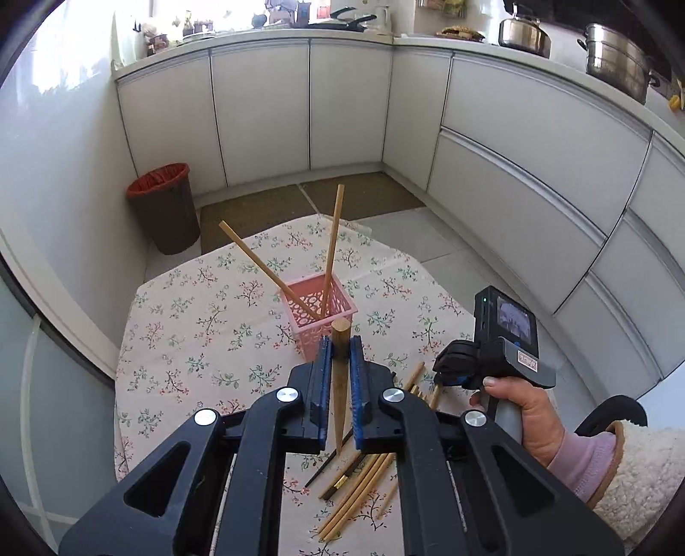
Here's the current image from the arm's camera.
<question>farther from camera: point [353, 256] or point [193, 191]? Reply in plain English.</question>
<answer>Checking point [353, 256] against point [193, 191], the farther from the camera turns out to be point [193, 191].</answer>
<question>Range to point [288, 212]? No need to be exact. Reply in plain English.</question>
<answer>Judging by eye, point [288, 212] is 107 cm from the camera.</answer>
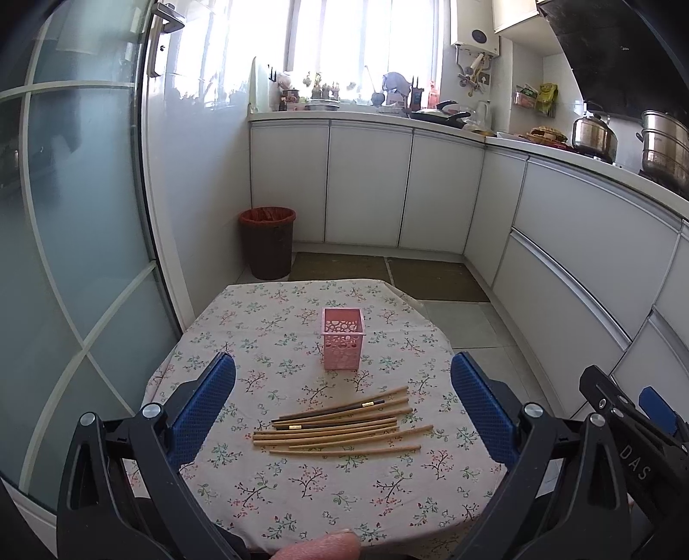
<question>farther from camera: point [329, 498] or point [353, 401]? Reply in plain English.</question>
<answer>Checking point [329, 498] against point [353, 401], the farther from the camera turns out to be point [353, 401].</answer>
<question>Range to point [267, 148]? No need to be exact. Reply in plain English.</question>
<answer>Judging by eye, point [267, 148] is 115 cm from the camera.</answer>
